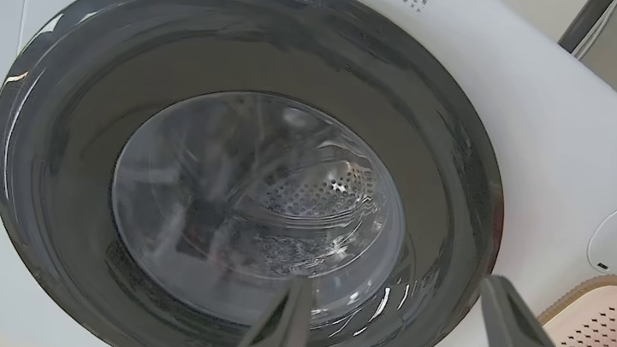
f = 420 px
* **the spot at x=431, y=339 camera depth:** 49.0 centimeters
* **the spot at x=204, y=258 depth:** 54.0 centimeters
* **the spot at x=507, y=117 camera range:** 40.7 centimeters
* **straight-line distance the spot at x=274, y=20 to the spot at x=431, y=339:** 39.4 centimeters
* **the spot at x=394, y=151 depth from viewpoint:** 40.3 centimeters
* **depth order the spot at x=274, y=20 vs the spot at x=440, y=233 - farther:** the spot at x=440, y=233
